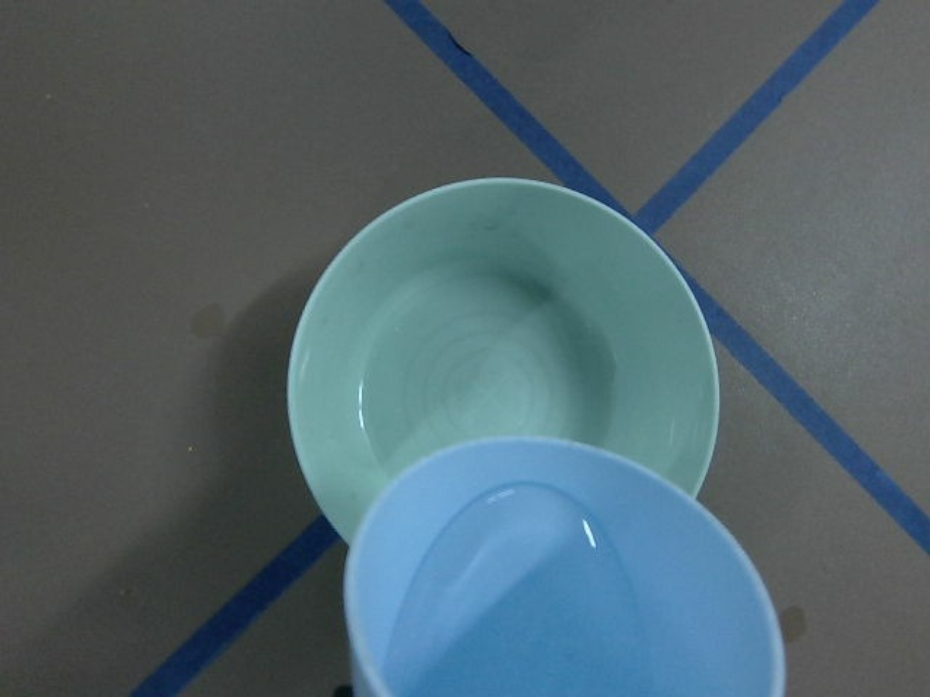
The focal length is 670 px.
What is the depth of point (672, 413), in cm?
20.1
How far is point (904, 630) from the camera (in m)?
0.231
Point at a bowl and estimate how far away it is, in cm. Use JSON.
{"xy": [499, 305], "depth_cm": 22.9}
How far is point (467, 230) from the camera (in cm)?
21.0
